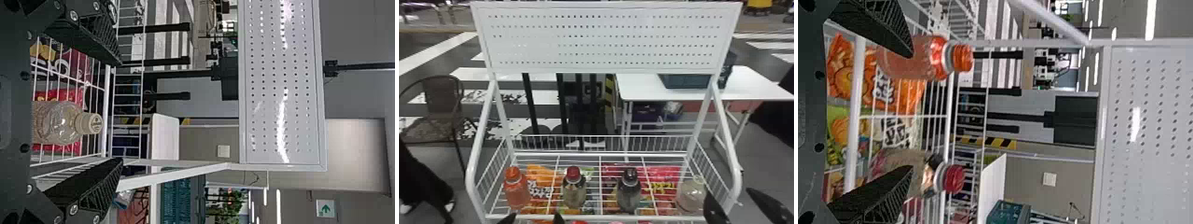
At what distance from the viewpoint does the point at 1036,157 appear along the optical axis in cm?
183.2

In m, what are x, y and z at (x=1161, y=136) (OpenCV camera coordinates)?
(0.319, 0.049, 0.383)

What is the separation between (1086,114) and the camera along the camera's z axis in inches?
51.45

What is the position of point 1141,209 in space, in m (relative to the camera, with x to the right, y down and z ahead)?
(0.284, 0.192, 0.389)

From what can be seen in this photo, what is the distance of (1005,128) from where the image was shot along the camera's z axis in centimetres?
171.4

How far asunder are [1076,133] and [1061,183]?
0.889 metres

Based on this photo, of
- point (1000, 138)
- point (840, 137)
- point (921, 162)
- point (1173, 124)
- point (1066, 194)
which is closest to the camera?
point (921, 162)

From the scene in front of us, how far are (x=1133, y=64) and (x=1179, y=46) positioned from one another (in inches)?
3.24

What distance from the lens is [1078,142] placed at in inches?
53.89

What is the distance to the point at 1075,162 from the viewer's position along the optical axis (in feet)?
6.470

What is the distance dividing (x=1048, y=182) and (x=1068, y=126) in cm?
96.0

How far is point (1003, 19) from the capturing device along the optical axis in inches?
167.63

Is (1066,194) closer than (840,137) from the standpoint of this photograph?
No

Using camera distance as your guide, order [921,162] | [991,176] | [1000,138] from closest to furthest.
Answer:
[921,162]
[991,176]
[1000,138]

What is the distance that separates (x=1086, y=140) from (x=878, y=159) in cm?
131.8

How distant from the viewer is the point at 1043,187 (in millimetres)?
2069

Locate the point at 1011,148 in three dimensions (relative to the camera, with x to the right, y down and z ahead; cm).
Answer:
(17.4, 40.5, 217.2)

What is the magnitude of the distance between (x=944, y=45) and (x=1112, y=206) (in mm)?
433

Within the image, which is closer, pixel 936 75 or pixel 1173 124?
pixel 936 75

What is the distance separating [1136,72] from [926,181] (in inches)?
16.82

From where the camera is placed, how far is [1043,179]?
2065mm

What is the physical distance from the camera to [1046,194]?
205.8 centimetres

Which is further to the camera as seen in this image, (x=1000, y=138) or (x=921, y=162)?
(x=1000, y=138)
